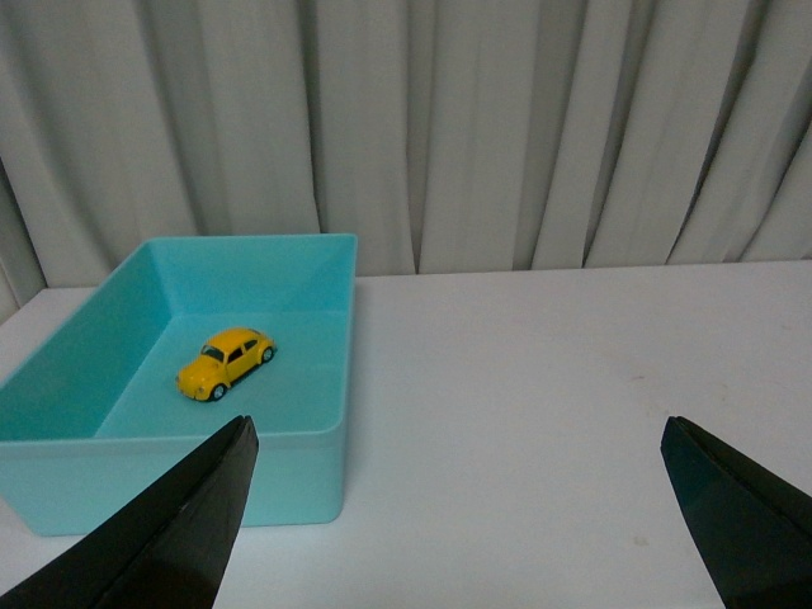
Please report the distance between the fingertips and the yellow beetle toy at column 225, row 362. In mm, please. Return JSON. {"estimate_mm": 395}
